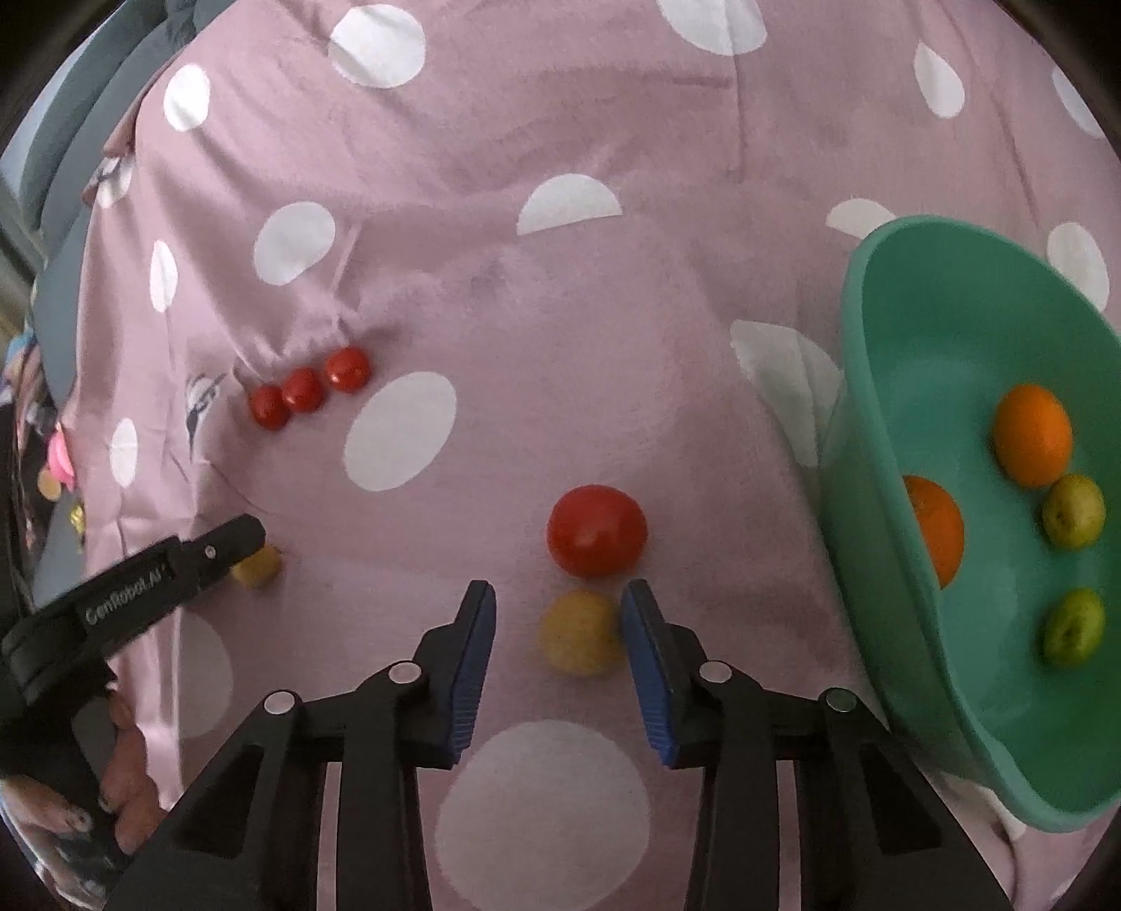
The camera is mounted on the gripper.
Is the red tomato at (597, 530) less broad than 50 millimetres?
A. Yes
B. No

A.

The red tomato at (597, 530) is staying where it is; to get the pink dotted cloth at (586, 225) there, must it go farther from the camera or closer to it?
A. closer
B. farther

A.

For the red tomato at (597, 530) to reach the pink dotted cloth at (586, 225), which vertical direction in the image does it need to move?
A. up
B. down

A.

